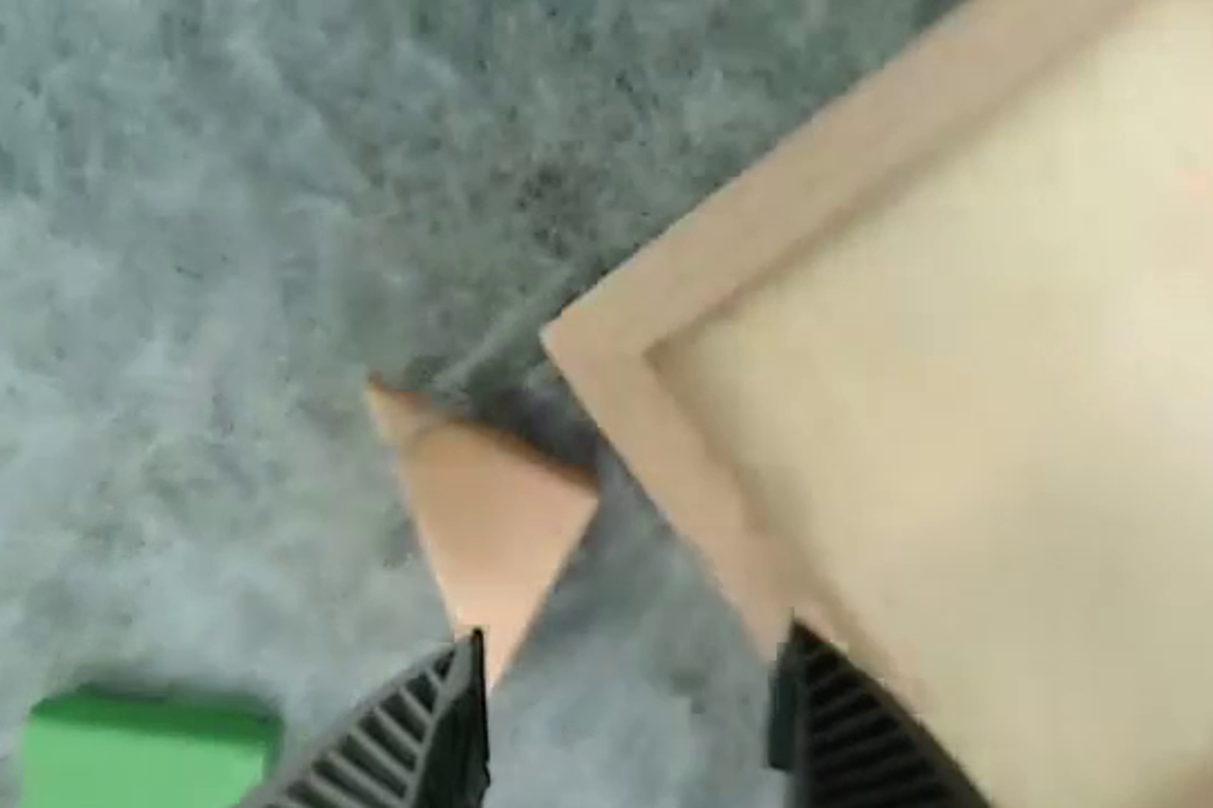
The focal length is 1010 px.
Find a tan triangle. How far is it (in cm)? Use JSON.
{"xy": [489, 524], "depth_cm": 14.0}
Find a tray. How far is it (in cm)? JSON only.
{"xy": [699, 502], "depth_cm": 14.4}
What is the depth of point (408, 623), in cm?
15.5
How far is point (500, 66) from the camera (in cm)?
13.0
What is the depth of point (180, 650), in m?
0.157
